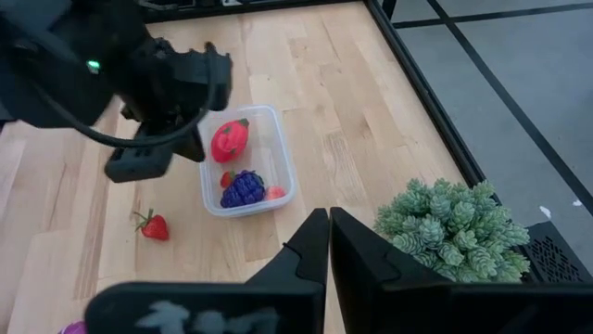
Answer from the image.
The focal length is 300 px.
<question>As the camera sees it, how much left or right, up or down, and forward or back does the small strawberry @ <153, 226> need to travel to get to the red fruit @ <232, 135>? (Unit: cm)</question>
<answer>right by 9.1 cm / up by 12.4 cm / forward by 5.4 cm</answer>
<question>Does the red fruit @ <232, 135> span less than 11 cm in width? Write 1 for yes and 0 for no.</question>
<answer>1</answer>
